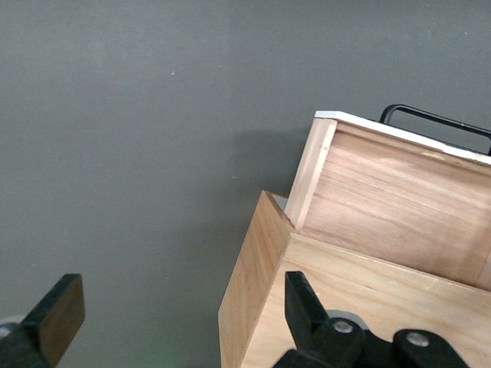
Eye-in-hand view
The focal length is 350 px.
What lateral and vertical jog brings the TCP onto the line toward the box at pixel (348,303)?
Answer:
Right: 183 millimetres, then down: 131 millimetres
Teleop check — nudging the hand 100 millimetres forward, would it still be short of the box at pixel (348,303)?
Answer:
Yes
